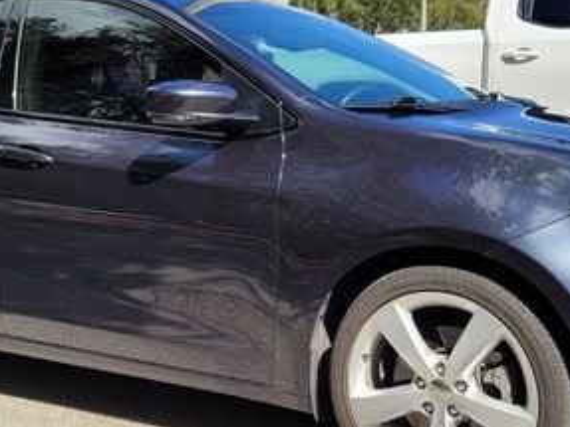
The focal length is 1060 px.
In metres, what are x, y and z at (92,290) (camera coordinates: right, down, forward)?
(-0.66, 0.27, 3.65)

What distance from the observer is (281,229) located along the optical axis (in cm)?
326

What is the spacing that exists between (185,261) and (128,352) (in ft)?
1.44

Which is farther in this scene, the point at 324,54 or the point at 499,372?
the point at 324,54

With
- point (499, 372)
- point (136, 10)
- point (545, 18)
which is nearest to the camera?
point (499, 372)

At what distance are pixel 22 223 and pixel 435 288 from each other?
1546 mm

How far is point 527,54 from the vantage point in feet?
21.8

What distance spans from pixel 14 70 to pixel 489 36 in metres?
3.71

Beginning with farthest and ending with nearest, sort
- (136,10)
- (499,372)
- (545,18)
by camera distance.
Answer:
(545,18), (136,10), (499,372)

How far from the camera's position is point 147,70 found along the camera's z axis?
3.69 m

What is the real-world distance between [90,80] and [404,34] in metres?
4.06

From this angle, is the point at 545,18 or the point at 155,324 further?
the point at 545,18

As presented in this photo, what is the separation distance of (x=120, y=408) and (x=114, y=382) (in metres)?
0.34

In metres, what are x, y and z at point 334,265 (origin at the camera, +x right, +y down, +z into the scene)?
(0.15, 0.16, 3.20)

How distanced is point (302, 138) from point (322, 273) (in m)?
0.43

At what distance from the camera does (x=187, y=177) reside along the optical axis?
3.43 m

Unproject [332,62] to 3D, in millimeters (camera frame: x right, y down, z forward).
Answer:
(172, -544, 3856)

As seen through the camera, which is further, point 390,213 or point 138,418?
point 138,418

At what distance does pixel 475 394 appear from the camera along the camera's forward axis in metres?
3.04

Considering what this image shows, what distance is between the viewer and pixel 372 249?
314 cm

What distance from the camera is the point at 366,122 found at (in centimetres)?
327

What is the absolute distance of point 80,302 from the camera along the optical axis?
145 inches

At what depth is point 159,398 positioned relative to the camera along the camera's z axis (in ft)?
14.0
